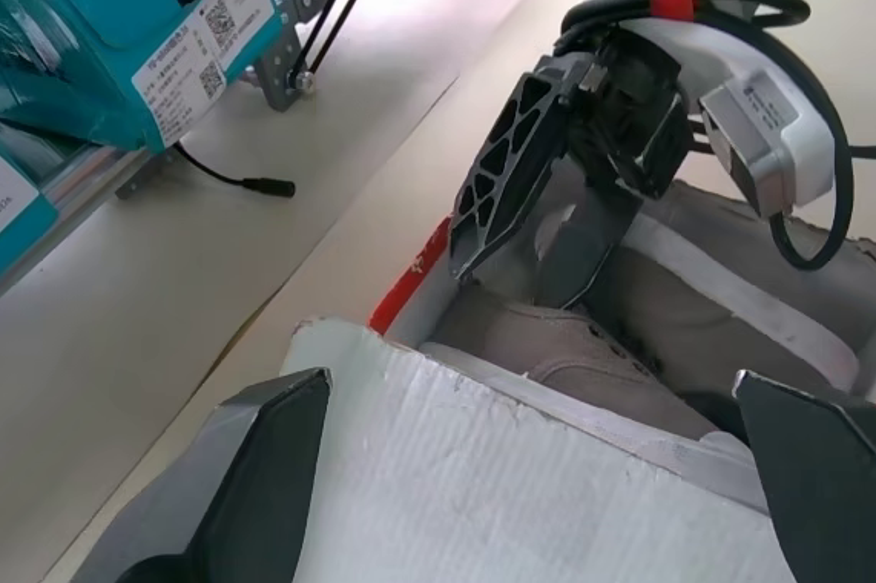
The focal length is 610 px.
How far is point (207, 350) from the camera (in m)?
0.35
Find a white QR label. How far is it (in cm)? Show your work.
Pixel: (180, 83)
Endpoints: (154, 55), (209, 106)
Size in pixels = √((209 − 154)² + (106 − 55)²) = 75 px
Physical size ≈ 4.2 cm
Depth = focal length × physical size ÷ size in pixels = 610 × 4.2 ÷ 75 = 34.2 cm
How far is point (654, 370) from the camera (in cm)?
28.5
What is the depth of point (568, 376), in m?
0.26
